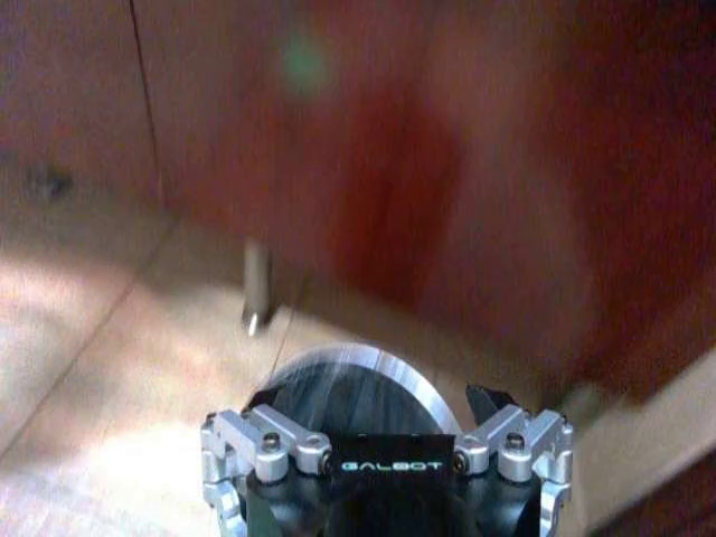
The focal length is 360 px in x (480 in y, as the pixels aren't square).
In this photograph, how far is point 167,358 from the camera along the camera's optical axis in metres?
0.656

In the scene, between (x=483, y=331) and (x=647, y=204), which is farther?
(x=483, y=331)

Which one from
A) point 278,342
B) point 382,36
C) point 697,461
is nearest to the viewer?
point 382,36

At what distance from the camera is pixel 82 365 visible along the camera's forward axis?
61.7cm

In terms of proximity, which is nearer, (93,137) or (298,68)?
(298,68)

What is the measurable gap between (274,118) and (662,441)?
2.143ft

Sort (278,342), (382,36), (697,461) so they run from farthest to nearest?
1. (278,342)
2. (697,461)
3. (382,36)

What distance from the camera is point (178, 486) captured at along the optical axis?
0.551 meters

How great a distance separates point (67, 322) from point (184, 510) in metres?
0.350

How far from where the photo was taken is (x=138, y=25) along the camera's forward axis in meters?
0.421

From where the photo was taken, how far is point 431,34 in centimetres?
37.2

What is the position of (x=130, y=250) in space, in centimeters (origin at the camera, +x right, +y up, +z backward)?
(-48.5, 4.6, -76.5)

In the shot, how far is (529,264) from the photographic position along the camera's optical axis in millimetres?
487

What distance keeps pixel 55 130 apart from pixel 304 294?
1.508 feet

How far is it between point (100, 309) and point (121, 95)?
0.343 metres

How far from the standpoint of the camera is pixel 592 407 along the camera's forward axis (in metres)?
0.671

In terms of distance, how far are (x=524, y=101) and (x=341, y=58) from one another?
0.200 metres

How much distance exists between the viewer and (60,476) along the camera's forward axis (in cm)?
52.6

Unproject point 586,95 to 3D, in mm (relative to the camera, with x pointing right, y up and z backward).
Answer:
(232, 141, -371)

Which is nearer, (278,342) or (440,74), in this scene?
(440,74)

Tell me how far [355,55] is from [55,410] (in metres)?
0.607

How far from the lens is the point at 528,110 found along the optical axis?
39.0 centimetres

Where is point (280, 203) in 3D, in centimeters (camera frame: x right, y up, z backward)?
(-11.5, 8.1, -51.9)
